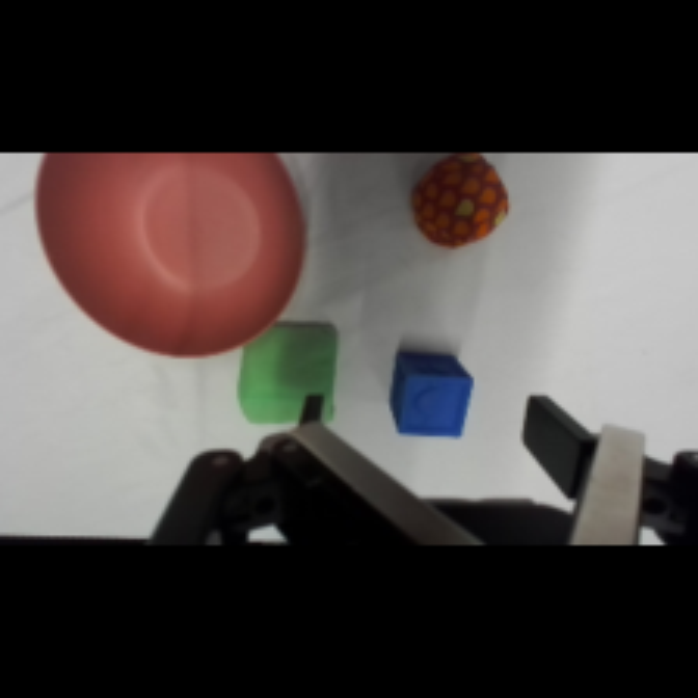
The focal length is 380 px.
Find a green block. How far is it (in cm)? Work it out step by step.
Pixel: (288, 372)
Endpoints: (241, 372), (334, 372)
Size in pixels = 334 − 241 = 93 px
Physical size ≈ 7.7 cm
Distance = focal length × physical size / size in pixels = 380 × 7.7 / 93 = 31.5 cm
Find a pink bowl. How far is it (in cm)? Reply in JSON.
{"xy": [169, 250], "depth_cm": 30.9}
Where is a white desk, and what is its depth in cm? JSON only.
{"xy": [624, 282], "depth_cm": 33.8}
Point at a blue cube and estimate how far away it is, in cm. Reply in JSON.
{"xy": [431, 391], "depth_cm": 30.5}
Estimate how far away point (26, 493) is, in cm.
37.9
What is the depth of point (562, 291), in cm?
33.8
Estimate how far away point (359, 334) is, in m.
0.342
